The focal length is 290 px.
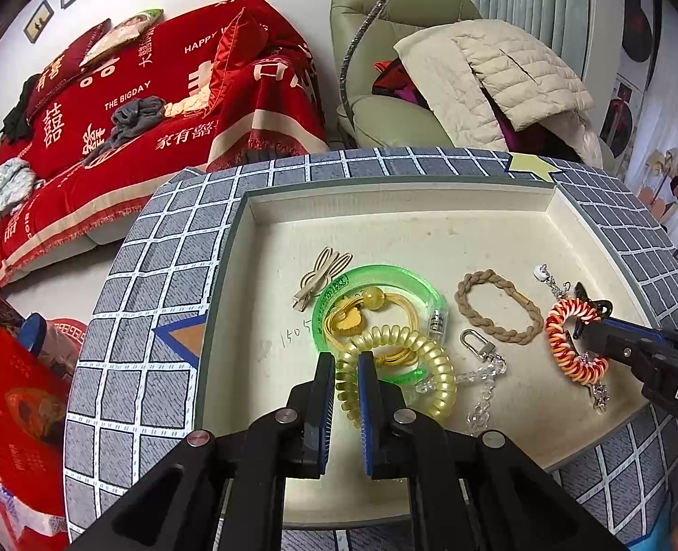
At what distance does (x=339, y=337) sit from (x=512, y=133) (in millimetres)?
590

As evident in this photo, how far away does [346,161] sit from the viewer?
29.8 centimetres

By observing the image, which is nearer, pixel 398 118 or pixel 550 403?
pixel 550 403

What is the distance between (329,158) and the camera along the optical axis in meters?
0.30

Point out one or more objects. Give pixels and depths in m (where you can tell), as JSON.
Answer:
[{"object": "brown braided band", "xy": [497, 308]}, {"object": "green clear bangle", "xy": [380, 273]}, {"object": "beige bow clip", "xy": [321, 272], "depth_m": 0.191}, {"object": "orange-and-white spiral hair tie", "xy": [561, 313]}, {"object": "yellow spiral hair tie", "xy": [429, 364]}, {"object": "cream-lined tray", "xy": [390, 188], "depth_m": 0.219}]

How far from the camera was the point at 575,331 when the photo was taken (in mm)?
144

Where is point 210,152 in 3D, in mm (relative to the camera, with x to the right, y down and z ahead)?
(-362, -348, 693)

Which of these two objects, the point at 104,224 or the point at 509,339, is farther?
the point at 104,224

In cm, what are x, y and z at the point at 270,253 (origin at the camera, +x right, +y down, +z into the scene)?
(-5.1, -1.6, 21.0)

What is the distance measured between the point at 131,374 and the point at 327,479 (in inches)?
5.66

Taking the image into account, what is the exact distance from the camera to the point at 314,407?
8.4 cm

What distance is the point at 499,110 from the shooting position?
459mm

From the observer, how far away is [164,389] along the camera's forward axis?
14.3 cm

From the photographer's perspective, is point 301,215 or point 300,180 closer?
point 301,215

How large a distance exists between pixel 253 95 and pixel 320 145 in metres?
0.24

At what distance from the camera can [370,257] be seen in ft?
0.66

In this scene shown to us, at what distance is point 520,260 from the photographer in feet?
0.64

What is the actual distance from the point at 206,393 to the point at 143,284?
0.466 feet
